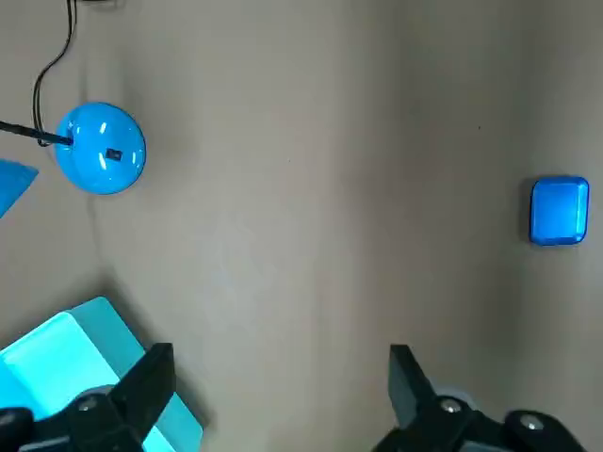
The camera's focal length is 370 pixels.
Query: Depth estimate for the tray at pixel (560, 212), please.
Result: 55.9 centimetres
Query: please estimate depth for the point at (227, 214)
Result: 59.5 centimetres
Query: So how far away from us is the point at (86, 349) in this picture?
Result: 63.2 centimetres
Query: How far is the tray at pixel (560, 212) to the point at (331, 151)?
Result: 36.6 centimetres
